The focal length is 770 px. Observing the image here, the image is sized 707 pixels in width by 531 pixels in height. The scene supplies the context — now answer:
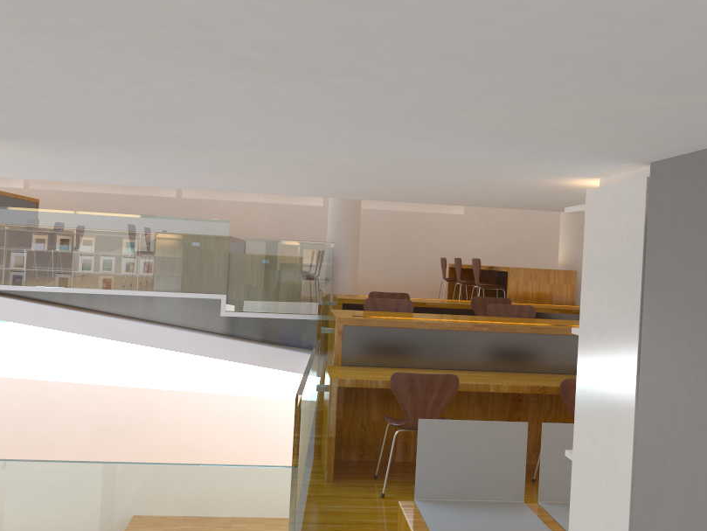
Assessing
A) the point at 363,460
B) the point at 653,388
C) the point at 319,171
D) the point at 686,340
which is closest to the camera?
the point at 686,340

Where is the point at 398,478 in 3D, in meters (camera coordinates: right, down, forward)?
(0.27, 1.28, 4.66)

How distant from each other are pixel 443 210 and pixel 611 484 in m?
10.6

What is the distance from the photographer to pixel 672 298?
60.4 inches

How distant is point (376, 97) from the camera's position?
1144 mm

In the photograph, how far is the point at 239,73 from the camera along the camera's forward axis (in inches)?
41.0

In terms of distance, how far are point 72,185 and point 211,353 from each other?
5.12 meters

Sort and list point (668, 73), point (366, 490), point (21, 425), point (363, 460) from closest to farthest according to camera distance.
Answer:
1. point (668, 73)
2. point (366, 490)
3. point (363, 460)
4. point (21, 425)

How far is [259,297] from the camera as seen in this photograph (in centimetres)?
808

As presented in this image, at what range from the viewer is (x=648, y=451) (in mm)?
1603

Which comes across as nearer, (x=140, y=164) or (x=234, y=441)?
(x=140, y=164)

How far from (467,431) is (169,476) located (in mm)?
1185

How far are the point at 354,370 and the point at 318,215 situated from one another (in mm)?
7124

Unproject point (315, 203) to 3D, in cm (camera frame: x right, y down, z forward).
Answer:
(-60, -97, 1205)

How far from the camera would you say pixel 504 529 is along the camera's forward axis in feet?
9.36

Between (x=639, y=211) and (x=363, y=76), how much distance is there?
0.94m

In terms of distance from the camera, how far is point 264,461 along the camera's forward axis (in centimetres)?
1182

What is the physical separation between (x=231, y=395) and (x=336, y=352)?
708 cm

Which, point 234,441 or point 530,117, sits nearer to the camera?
point 530,117

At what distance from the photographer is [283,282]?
8.11 m

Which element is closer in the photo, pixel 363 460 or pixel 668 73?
pixel 668 73

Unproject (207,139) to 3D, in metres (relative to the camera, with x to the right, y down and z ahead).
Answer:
(-0.32, -0.27, 1.68)

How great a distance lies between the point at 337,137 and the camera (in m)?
1.55
